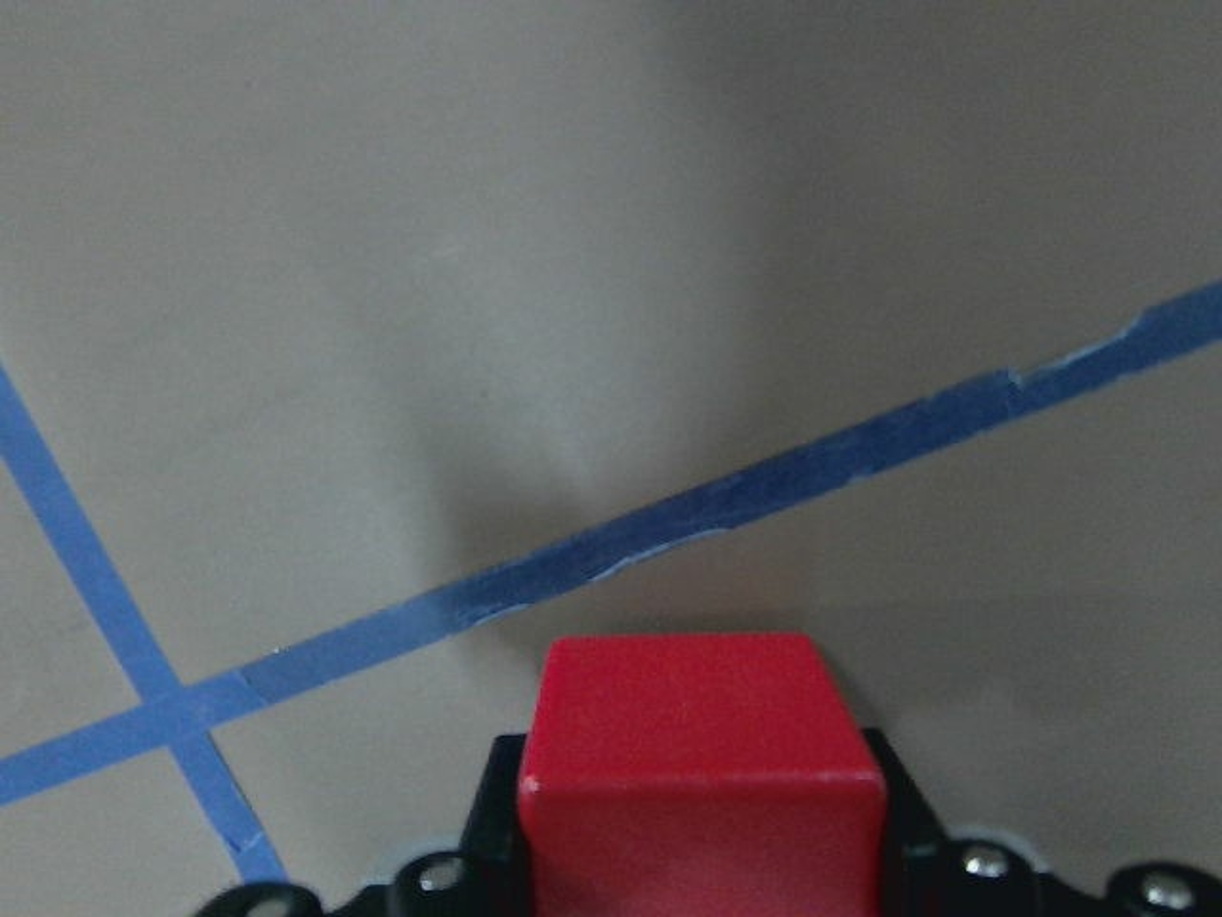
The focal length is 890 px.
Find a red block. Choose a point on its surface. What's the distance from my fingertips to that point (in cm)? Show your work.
Where the fingertips would meet: at (684, 779), depth ≈ 16.0 cm
Red block: at (701, 778), depth ≈ 11.6 cm
Forward = object depth - fingertip depth = 11.6 - 16.0 = -4.4 cm
Right of the fingertips ≈ -0.1 cm
Down from the fingertips ≈ -1.6 cm
Total distance = sqrt(forward^2 + right^2 + down^2) = sqrt((-4.4)^2 + (-0.1)^2 + (-1.6)^2) = 4.7 cm
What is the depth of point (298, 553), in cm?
17.2
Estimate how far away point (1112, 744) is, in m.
0.167
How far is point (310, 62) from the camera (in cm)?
15.2
